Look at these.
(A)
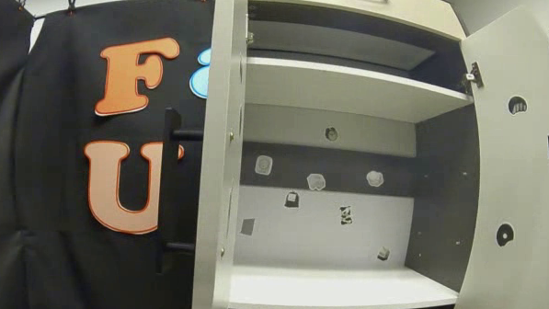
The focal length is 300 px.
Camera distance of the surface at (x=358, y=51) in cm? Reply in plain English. It's about 71.7 cm away.
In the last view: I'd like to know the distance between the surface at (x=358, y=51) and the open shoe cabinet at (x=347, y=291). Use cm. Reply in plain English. roughly 64.1 cm
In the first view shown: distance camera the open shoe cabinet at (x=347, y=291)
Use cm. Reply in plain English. It's about 48.5 cm away.
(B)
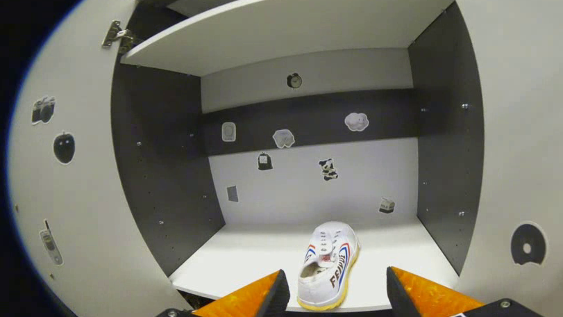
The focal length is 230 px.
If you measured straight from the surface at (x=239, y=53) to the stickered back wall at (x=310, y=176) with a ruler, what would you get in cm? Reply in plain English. 34.9 cm
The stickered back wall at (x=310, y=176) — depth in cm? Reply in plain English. Its depth is about 50.5 cm.
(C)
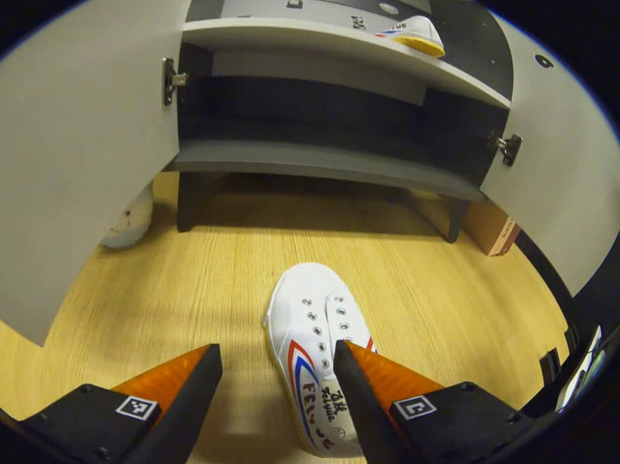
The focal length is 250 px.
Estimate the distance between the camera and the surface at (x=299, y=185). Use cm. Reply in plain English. Roughly 47.3 cm.
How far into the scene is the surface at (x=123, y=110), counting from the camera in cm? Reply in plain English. It's 11.7 cm away.
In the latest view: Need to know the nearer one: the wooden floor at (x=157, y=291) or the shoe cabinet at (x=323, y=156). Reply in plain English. Going with the wooden floor.
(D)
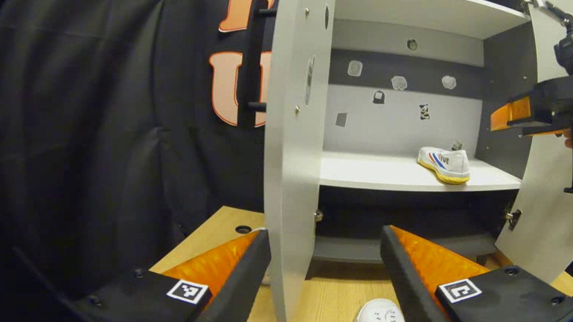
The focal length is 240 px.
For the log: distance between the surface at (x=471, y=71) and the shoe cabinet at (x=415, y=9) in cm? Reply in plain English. Around 28.2 cm.
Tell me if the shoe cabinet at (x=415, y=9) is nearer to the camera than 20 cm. no
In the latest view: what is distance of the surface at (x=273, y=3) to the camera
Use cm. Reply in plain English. Roughly 67.0 cm.
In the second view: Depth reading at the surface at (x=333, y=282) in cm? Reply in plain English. Roughly 23.7 cm.
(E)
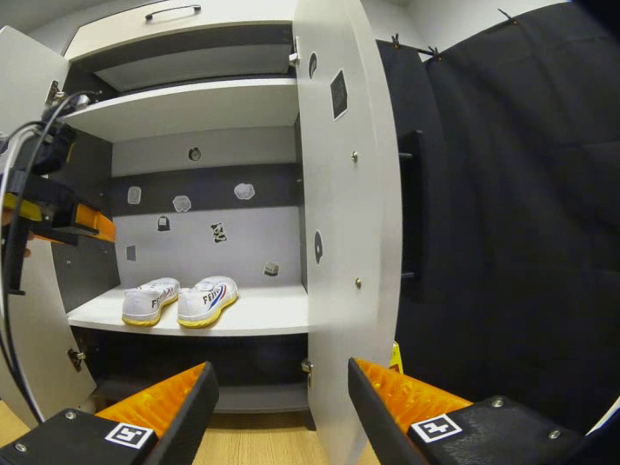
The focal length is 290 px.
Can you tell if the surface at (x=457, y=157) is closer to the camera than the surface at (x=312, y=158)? no
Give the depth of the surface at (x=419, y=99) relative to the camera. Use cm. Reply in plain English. 82.8 cm.
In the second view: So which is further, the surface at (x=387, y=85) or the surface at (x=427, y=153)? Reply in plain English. I'd go with the surface at (x=387, y=85).
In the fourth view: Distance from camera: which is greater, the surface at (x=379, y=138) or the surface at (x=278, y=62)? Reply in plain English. Farther: the surface at (x=379, y=138)
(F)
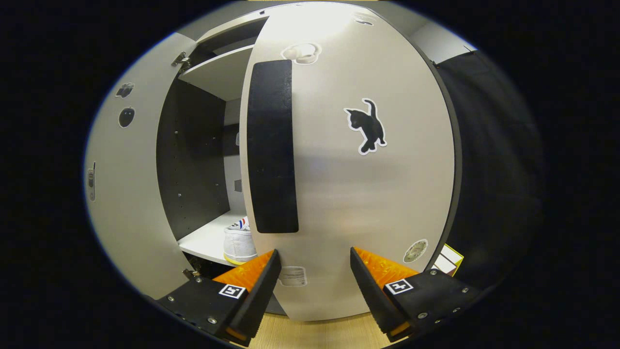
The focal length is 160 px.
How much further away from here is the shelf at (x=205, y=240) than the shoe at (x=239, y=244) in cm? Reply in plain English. 7.6 cm, approximately.
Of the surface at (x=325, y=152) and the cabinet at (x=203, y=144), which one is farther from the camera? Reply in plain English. I think the cabinet at (x=203, y=144).
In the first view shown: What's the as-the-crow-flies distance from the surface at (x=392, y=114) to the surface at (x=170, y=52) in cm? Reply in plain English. My estimate is 67.8 cm.
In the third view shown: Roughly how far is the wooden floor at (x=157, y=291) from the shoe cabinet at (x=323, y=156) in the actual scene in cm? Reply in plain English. Roughly 28.8 cm in a straight line.
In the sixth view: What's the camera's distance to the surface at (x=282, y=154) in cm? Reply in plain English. 12.6 cm or so.
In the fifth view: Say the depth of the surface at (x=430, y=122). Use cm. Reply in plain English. It's 83.7 cm away.
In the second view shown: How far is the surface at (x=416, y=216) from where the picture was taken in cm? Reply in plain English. 44.7 cm.
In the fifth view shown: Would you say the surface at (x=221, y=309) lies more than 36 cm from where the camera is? yes
